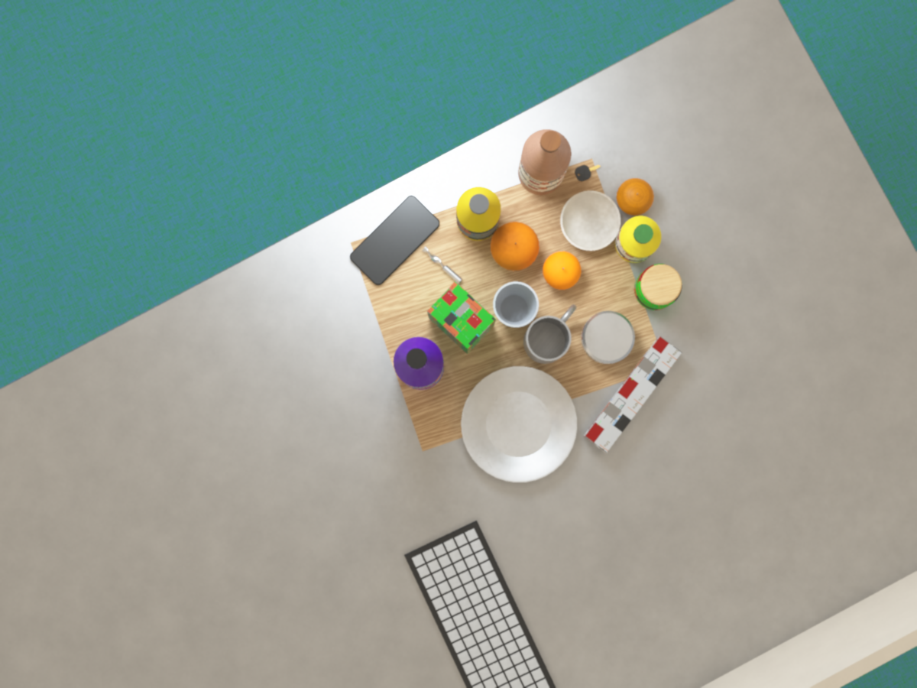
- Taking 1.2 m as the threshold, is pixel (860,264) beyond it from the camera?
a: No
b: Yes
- b
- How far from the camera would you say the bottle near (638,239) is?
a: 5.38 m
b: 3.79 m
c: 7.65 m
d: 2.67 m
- d
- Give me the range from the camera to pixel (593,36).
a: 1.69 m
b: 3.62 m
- b
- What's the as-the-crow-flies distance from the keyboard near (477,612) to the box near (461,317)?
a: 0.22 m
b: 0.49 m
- b
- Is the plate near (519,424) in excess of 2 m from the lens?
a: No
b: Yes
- b
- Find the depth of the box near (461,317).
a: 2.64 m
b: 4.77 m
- a
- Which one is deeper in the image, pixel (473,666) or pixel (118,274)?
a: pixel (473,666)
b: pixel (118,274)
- b
